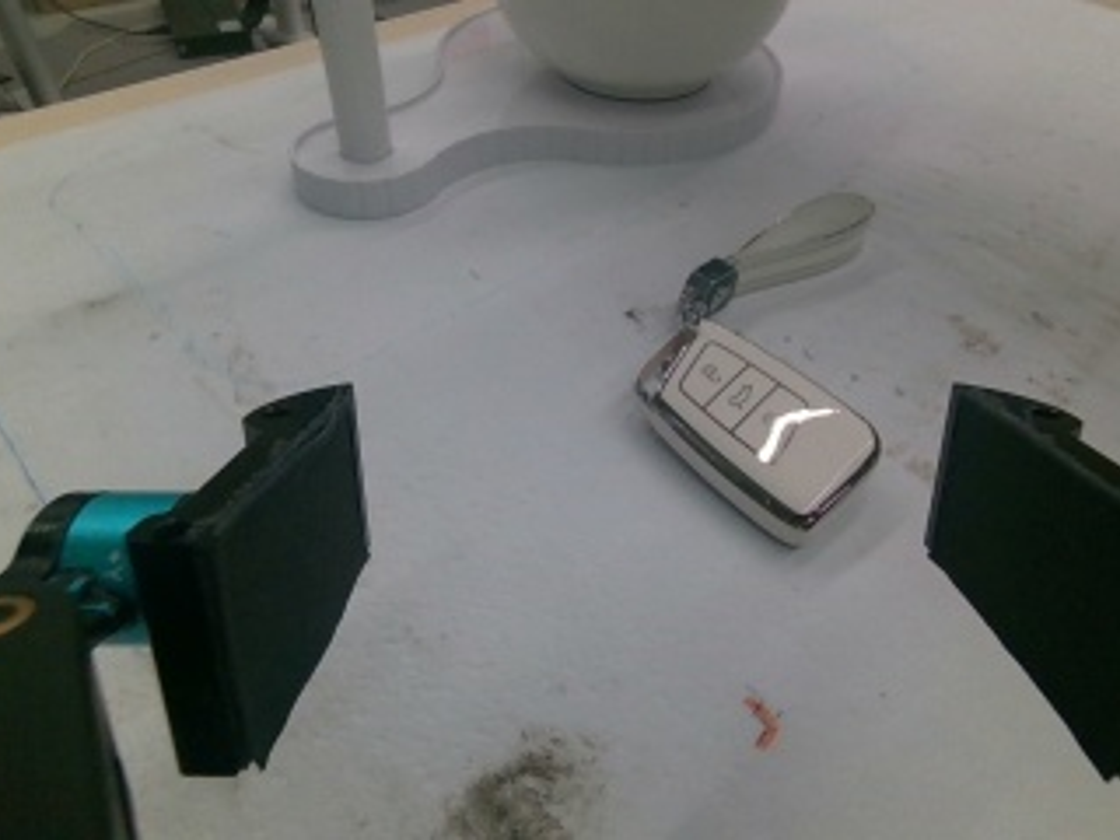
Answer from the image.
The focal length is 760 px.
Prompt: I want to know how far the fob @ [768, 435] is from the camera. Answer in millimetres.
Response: 199 millimetres.

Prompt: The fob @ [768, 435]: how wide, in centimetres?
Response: About 3.9 centimetres.

